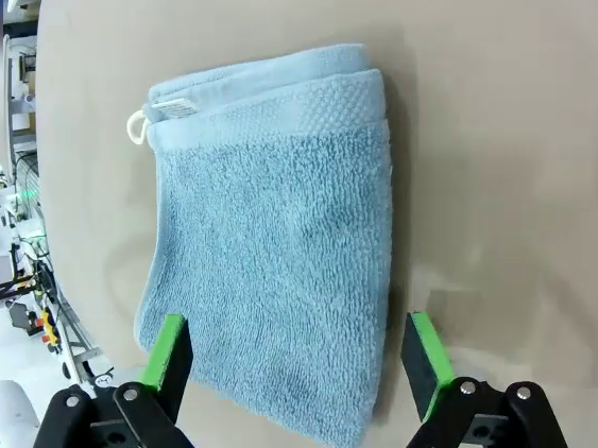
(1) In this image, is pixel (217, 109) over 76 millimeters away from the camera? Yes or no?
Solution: yes
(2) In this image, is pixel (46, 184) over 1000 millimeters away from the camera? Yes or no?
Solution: no
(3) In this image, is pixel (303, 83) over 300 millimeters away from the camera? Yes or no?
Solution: no
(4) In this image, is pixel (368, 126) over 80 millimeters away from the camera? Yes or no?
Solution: yes
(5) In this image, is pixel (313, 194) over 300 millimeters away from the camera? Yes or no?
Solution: no
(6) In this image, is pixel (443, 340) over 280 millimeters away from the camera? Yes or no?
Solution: no
